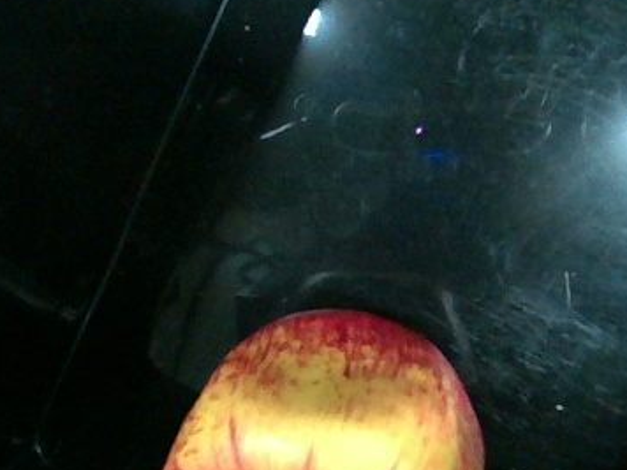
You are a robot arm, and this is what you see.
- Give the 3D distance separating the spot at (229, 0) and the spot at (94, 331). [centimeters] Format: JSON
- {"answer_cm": 9.8}
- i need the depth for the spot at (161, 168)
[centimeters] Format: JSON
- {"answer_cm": 18.6}
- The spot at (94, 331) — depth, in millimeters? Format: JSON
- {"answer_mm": 196}
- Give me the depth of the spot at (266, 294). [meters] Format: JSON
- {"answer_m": 0.185}
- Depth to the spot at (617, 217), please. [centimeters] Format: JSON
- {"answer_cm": 16.4}
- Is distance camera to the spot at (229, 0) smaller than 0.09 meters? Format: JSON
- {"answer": false}
